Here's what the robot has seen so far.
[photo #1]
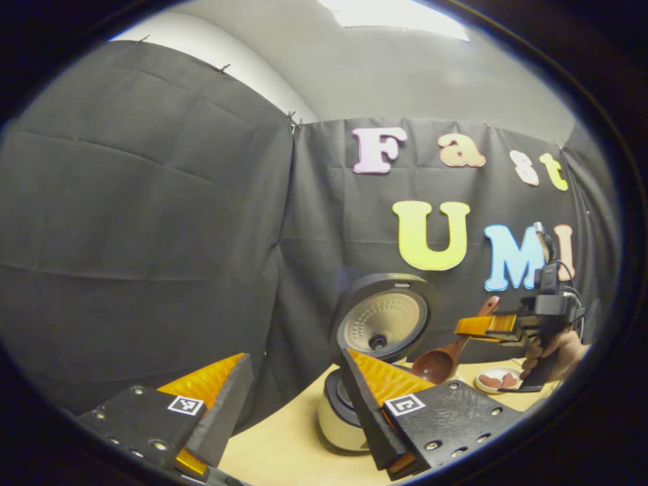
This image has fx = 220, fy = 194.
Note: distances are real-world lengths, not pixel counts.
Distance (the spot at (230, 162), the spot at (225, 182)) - 11.6 cm.
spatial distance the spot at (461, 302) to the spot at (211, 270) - 101.6 cm.
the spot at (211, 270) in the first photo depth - 69.5 cm.
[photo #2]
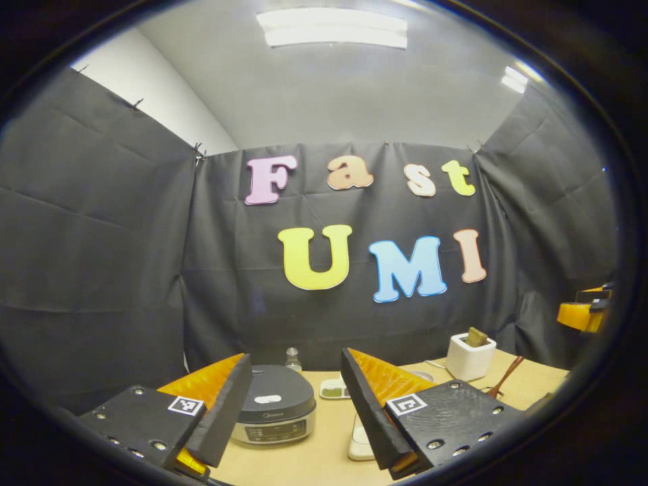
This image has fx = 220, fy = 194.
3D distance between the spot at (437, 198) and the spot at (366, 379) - 121.2 cm.
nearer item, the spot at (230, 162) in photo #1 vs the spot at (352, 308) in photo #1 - The spot at (352, 308) in photo #1.
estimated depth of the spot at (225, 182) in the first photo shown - 77.4 cm.
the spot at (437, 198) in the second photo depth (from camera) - 108.0 cm.
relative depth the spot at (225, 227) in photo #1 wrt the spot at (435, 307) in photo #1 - 33.8 cm.
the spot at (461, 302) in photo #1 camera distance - 75.6 cm.
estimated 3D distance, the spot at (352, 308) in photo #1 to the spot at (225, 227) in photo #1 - 60.9 cm.
